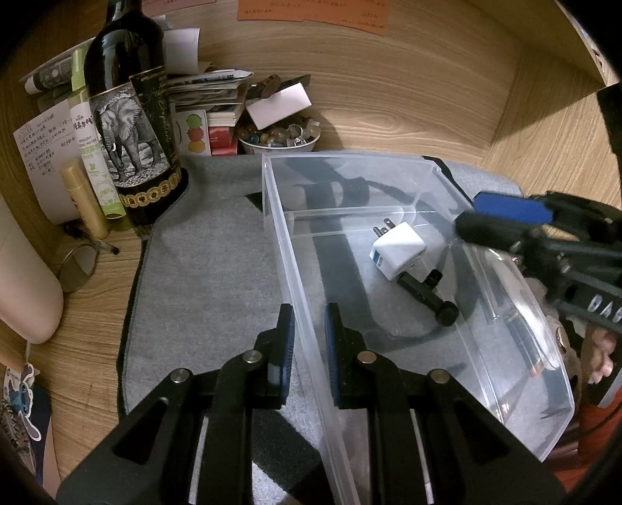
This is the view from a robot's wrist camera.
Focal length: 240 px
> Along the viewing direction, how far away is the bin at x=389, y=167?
Roughly 19.2 centimetres.
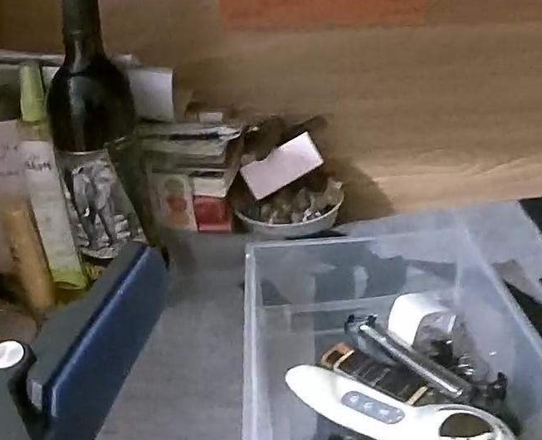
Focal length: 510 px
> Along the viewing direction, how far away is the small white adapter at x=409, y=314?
Roughly 33.9 centimetres.
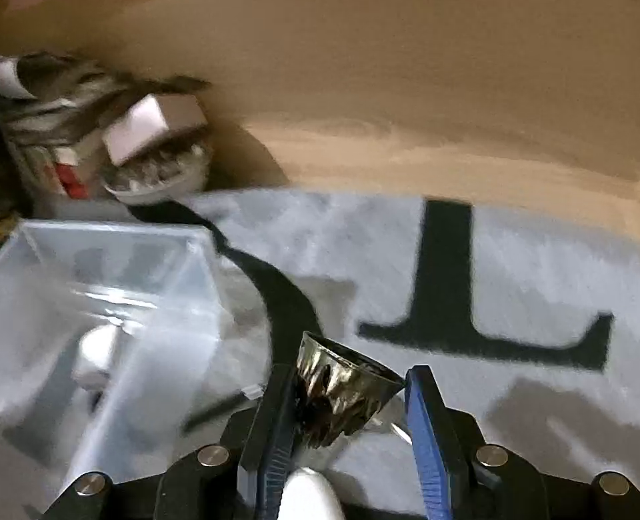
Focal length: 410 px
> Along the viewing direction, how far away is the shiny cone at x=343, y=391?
Roughly 10.8 centimetres.
